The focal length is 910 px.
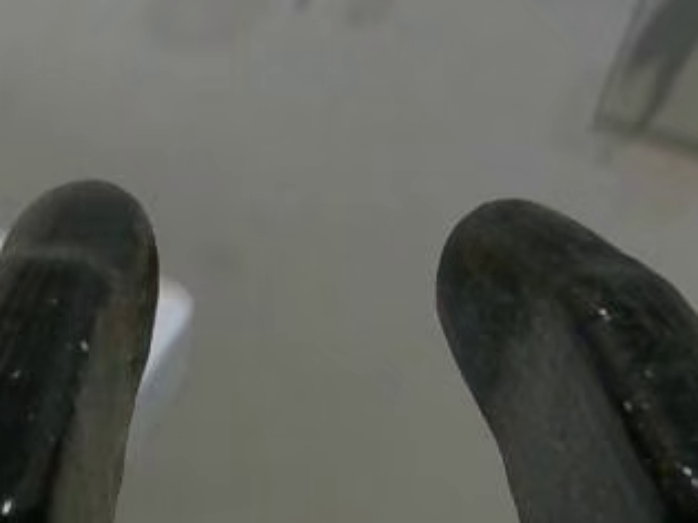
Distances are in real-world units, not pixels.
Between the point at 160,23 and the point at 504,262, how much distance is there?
0.49 meters

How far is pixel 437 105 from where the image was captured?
21.10 inches

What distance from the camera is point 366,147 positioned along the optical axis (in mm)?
552

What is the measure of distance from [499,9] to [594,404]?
0.47 meters

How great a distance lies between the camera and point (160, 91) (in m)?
0.56

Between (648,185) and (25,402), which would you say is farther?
(648,185)

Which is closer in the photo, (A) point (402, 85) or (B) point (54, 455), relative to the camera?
(B) point (54, 455)

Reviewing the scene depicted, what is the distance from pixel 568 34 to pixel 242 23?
0.619ft

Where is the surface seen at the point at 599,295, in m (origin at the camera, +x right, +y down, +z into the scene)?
(0.021, 0.003, 0.079)

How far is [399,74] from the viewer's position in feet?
1.75

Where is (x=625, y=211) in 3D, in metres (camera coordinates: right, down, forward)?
(0.158, -0.030, 0.541)

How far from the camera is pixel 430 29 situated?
20.51 inches

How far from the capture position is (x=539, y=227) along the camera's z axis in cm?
9.4

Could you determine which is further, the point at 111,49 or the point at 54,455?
the point at 111,49

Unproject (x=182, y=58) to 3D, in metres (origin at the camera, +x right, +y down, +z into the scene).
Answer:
(-0.104, -0.127, 0.549)

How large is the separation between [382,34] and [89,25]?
0.615 ft

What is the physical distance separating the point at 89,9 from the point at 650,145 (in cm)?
34.6

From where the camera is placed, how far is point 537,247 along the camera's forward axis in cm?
9.0

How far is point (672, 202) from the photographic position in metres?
0.54

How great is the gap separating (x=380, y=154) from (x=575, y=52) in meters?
0.13

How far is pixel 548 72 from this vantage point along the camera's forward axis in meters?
0.52
